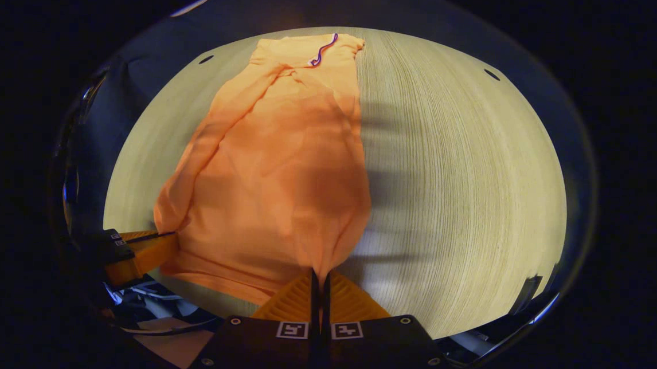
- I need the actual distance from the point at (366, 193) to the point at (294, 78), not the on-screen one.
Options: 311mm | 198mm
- 198mm
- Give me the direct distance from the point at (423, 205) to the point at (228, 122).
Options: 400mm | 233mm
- 233mm
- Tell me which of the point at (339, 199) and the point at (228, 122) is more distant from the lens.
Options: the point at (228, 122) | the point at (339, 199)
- the point at (228, 122)
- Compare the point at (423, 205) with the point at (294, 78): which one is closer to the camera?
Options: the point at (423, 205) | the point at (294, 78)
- the point at (423, 205)
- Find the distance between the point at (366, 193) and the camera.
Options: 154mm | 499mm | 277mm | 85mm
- 154mm
